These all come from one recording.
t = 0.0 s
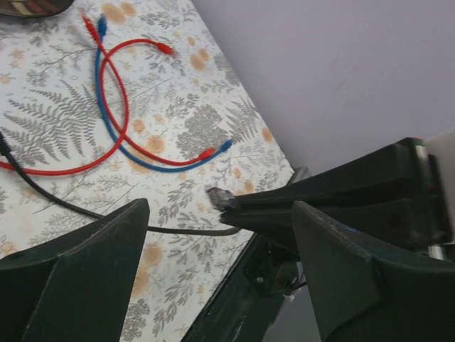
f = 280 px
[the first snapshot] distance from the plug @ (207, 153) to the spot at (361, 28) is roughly 395 mm
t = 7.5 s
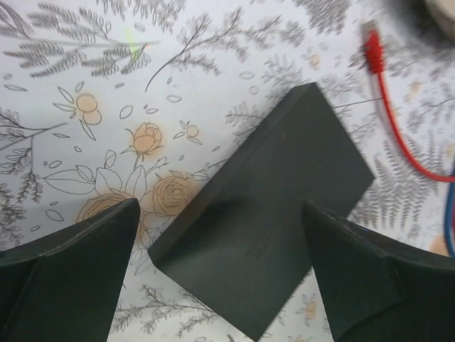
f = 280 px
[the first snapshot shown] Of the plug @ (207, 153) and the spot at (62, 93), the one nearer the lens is the spot at (62, 93).
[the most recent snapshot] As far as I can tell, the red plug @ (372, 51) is 235 mm from the camera.
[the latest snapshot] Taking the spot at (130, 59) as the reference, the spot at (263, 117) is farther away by 42 mm.
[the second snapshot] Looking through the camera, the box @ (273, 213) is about 188 mm away.
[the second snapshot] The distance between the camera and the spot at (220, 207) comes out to 171 mm.
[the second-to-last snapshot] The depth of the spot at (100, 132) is 390 mm.
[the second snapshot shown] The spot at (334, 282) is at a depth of 107 mm.
